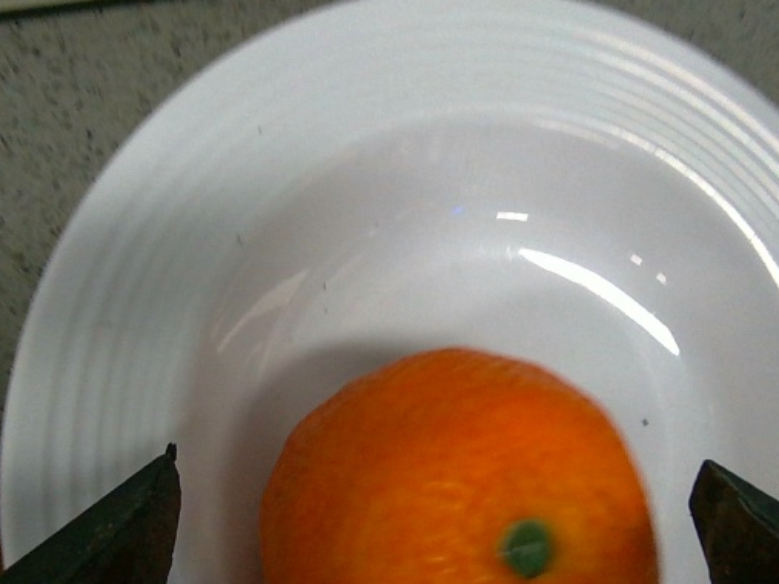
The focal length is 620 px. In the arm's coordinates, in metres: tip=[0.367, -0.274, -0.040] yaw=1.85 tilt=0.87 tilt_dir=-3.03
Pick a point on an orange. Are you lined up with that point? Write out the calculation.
Orange: at (460, 552)
Spot straight below the gripper: (434, 482)
Gap right in the image ≈ 0.000 m
Gap up in the image ≈ -0.012 m
Image right, in the arm's axes = (cos(yaw), sin(yaw)) = (cos(1.85), sin(1.85)) = (-0.276, 0.961)
Image up, in the arm's axes = (-sin(yaw), cos(yaw)) = (-0.961, -0.276)
Move = gap right × image right + gap up × image up = 0.000 × (-0.276, 0.961) + (-0.012) × (-0.961, -0.276) = (0.012, 0.003) m
Target = tip + move = (0.367, -0.274) + (0.012, 0.003) = (0.379, -0.271) m
Length of the move = √(0.012² + 0.003²) = 0.012 m
Lined up (within 0.02 m)? 0.012 < 0.02, so yes
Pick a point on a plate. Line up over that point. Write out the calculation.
Plate: at (518, 175)
Spot straight below the gripper: (434, 482)
Gap right in the image ≈ 0.032 m
Gap up in the image ≈ 0.082 m
Image right, in the arm's axes = (cos(yaw), sin(yaw)) = (cos(1.85), sin(1.85)) = (-0.276, 0.961)
Image up, in the arm's axes = (-sin(yaw), cos(yaw)) = (-0.961, -0.276)
Move = gap right × image right + gap up × image up = 0.032 × (-0.276, 0.961) + 0.082 × (-0.961, -0.276) = (-0.088, 0.008) m
Target = tip + move = (0.367, -0.274) + (-0.088, 0.008) = (0.279, -0.266) m
Length of the move = √((-0.088)² + 0.008²) = 0.088 m
Already lined up (within 0.02 m)? 0.088 ≥ 0.02, so no
